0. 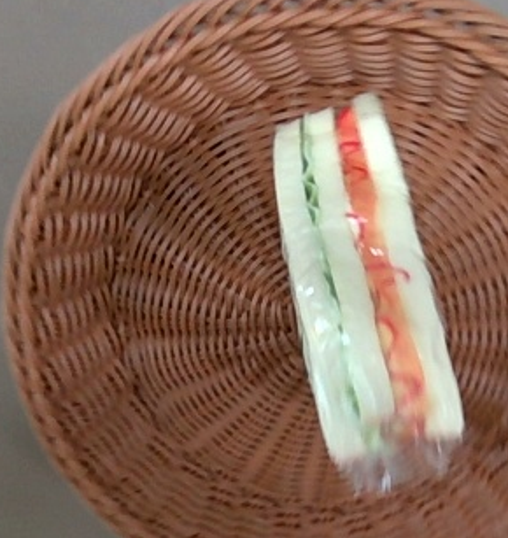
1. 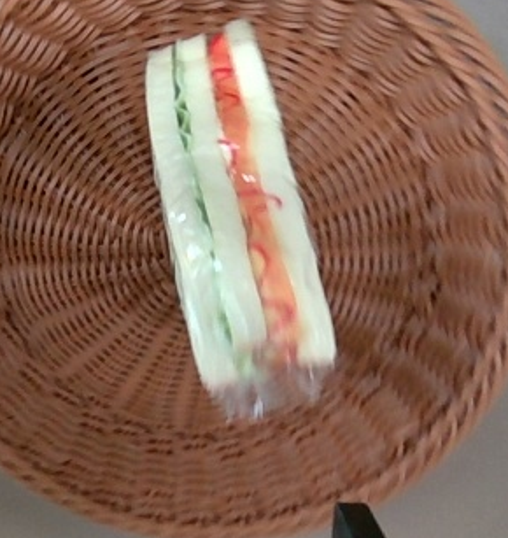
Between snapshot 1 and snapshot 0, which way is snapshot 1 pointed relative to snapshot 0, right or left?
Right

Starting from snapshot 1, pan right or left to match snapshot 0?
Left

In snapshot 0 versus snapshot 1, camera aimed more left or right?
Left

